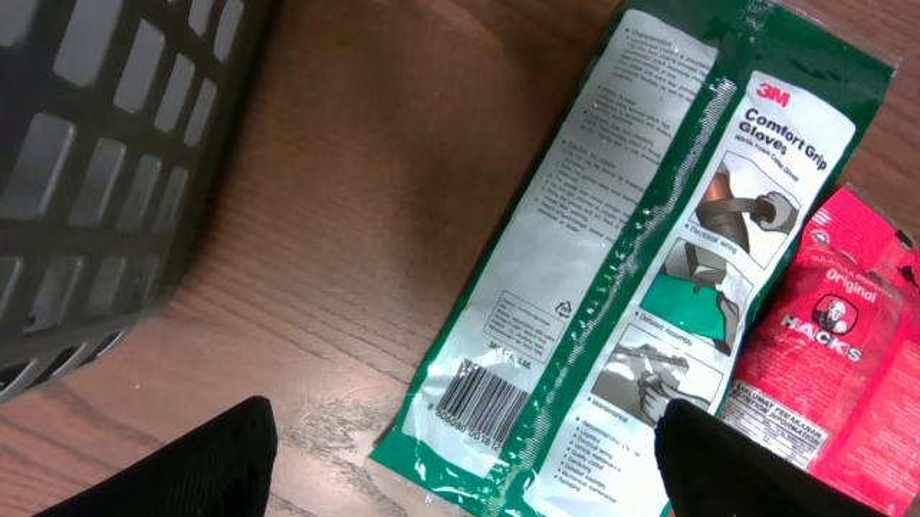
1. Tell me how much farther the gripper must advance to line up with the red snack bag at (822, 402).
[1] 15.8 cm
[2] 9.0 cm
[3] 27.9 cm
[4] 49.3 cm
2
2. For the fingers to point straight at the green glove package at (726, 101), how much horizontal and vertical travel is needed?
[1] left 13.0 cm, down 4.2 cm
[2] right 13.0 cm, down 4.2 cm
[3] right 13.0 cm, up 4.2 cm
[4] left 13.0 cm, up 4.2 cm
3
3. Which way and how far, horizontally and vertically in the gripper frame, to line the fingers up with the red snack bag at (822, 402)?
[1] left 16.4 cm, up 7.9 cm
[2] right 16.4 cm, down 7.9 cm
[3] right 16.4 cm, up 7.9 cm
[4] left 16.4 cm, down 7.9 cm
2
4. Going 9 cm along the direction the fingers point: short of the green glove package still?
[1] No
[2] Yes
2
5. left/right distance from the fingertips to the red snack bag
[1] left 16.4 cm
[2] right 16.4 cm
2
